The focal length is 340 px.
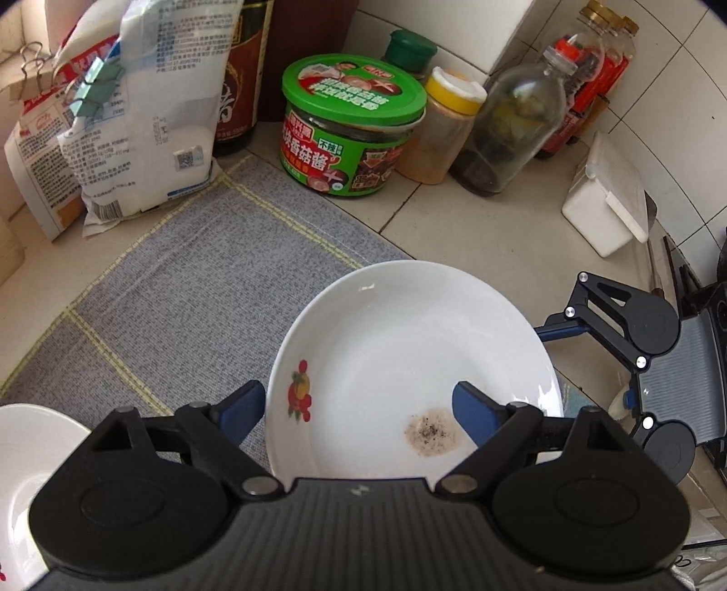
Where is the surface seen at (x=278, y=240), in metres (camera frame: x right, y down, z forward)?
(-0.054, -0.043, 0.218)

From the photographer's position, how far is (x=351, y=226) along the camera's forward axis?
0.239 m

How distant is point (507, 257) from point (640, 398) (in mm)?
170

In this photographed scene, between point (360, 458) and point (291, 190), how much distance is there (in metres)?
0.189

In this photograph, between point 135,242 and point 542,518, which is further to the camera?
point 135,242

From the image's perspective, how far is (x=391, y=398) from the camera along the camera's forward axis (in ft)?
0.629

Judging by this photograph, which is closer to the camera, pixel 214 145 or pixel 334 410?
pixel 334 410

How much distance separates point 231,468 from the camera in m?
0.063

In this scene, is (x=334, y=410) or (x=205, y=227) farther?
(x=205, y=227)

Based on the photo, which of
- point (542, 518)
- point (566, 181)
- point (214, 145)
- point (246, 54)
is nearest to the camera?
point (542, 518)

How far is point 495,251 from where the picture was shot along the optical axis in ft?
0.909

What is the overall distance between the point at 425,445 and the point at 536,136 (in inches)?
10.21

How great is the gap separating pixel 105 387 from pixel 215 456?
0.134 metres

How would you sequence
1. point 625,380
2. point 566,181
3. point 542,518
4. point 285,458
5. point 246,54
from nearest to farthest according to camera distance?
point 542,518
point 285,458
point 246,54
point 625,380
point 566,181

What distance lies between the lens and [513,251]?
28.5 centimetres

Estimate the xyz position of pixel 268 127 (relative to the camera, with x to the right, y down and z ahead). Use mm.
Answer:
(-81, -159, 266)

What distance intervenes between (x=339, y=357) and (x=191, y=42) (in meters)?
0.202

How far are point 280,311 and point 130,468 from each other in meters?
0.146

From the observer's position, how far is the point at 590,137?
0.510 metres

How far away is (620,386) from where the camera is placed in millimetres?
259

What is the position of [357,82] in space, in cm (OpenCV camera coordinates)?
(-0.1, -15.5, 20.0)

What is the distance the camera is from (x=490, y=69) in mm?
225

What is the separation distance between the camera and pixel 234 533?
0.142 feet
